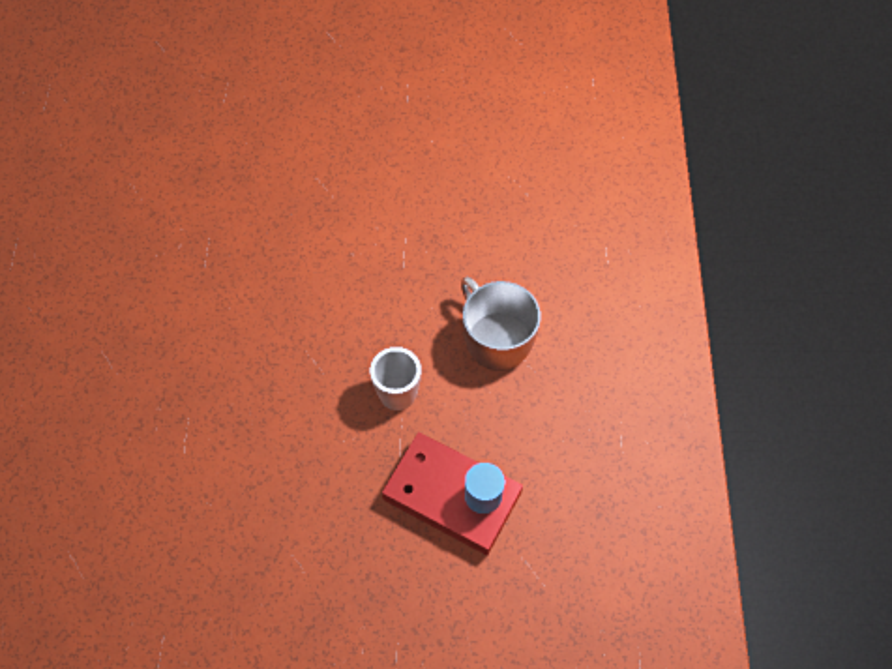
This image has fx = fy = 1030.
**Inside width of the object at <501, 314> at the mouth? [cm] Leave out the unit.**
8.3

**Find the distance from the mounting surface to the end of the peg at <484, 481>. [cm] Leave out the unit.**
4.8

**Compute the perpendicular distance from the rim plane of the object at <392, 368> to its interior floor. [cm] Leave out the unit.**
5.8

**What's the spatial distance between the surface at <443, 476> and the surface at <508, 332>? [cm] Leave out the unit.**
20.7

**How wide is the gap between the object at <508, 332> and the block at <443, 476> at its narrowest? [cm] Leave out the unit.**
11.3

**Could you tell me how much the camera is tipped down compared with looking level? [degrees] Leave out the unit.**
63

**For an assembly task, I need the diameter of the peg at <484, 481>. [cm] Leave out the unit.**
4.2

